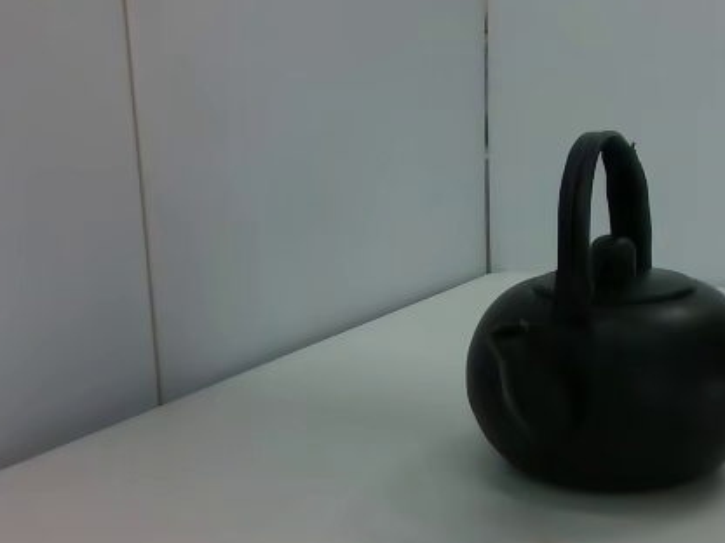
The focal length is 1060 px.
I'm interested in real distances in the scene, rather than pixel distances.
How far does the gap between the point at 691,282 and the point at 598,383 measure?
0.077 m

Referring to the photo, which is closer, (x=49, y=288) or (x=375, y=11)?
(x=49, y=288)

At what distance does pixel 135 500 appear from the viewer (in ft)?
1.600

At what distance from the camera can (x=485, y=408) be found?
0.473 meters

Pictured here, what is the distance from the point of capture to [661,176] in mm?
867

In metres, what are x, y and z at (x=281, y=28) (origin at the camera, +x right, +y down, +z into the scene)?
(-0.052, -0.157, 0.695)

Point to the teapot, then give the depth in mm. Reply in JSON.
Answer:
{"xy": [616, 359], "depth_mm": 434}

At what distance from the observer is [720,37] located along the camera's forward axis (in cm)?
81.9

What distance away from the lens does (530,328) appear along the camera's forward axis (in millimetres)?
442

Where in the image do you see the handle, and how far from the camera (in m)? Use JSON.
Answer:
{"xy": [575, 225], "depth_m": 0.442}

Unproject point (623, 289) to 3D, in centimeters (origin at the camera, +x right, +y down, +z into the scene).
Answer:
(11.4, 0.8, 46.1)

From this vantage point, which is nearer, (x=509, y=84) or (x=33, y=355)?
(x=33, y=355)

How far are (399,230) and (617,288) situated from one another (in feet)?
1.243

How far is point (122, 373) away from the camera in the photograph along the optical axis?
60.9 centimetres

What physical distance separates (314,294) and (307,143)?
0.106m

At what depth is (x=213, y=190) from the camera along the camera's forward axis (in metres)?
0.656

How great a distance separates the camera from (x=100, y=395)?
596 millimetres

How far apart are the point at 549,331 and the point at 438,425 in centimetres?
14.0

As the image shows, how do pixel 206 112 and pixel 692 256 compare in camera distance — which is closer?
pixel 206 112
